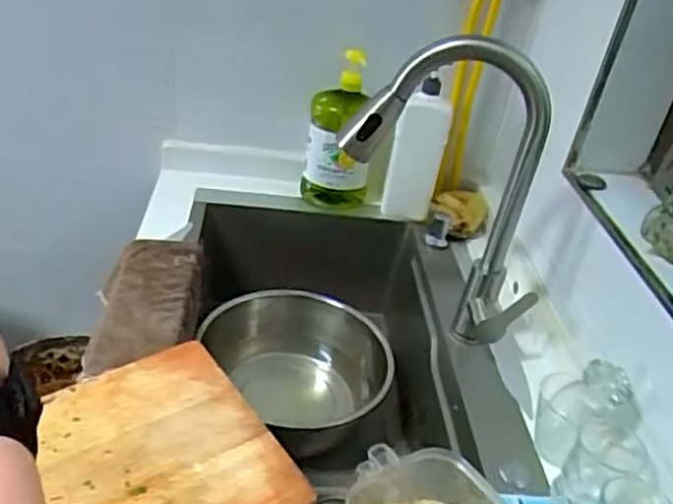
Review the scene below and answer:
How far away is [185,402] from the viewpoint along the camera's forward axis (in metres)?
0.69

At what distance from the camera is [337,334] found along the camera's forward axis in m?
1.06

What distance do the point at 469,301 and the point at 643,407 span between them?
246 millimetres

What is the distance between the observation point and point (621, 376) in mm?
677

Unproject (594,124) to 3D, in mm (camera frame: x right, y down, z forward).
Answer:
(355, -175, 914)

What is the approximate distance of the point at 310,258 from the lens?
46.05 inches

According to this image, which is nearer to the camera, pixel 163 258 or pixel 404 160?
pixel 163 258

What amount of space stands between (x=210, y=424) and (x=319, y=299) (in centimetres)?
41.7

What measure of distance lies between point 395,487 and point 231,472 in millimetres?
155

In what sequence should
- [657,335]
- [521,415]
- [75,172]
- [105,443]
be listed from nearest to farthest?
[105,443], [657,335], [521,415], [75,172]

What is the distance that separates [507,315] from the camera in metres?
0.82

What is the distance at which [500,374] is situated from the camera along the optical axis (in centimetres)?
84.5

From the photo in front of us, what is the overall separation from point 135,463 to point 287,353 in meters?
0.45

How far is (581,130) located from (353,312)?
431 millimetres

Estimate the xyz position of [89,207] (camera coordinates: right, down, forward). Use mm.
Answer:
(-401, -73, 1078)

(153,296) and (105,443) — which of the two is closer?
(105,443)

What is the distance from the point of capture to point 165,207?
120.9cm

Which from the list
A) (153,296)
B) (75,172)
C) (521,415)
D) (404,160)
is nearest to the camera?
(521,415)

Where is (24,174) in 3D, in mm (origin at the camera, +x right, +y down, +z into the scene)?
(-487, -120, 1037)

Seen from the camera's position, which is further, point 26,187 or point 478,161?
point 478,161

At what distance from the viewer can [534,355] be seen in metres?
0.89

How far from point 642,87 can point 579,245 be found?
227 mm

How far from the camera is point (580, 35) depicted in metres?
1.13
